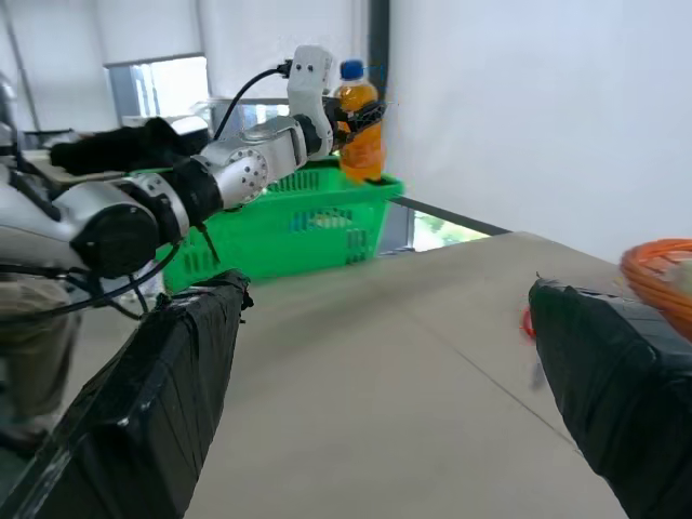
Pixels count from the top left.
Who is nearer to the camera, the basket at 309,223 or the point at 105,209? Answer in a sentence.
Between the basket at 309,223 and the point at 105,209, the one that comes first in depth is the point at 105,209.
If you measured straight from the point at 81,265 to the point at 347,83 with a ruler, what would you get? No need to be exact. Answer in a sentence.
The distance from the point at 81,265 to the point at 347,83 is 14 in.
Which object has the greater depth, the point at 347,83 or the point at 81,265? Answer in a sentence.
Given the point at 347,83 and the point at 81,265, the farther one from the lens is the point at 347,83.
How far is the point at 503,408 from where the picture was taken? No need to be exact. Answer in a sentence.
The range from the camera to the point at 503,408 is 15 in.
